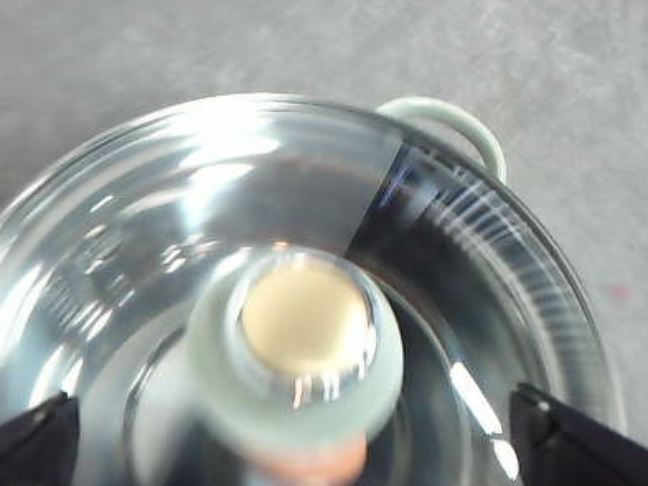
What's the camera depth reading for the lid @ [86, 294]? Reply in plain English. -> 30.3 centimeters from the camera.
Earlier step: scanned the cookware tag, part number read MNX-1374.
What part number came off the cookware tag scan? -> The tag scan read part number MNX-1374.
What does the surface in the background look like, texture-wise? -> mottled grey
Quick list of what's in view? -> shiny pot lid with knob, pale green loop handle, gripper tips, grey surface
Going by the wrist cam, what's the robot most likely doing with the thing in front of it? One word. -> grasping
